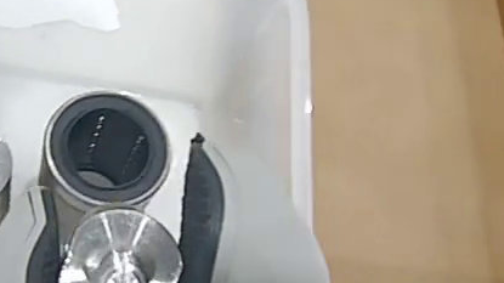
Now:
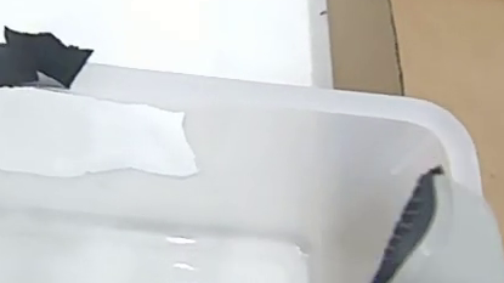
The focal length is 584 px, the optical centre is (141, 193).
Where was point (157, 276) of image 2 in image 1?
hidden
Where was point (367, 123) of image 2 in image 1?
out of view
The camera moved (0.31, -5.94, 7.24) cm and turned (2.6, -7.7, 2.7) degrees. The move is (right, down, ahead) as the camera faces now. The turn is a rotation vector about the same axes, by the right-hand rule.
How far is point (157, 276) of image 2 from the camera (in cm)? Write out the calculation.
In image 1: hidden, so can't triangulate
Estimated depth: about 24.7 cm
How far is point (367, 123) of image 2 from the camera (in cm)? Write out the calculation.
In image 1: out of view, so can't triangulate
Estimated depth: about 17.1 cm
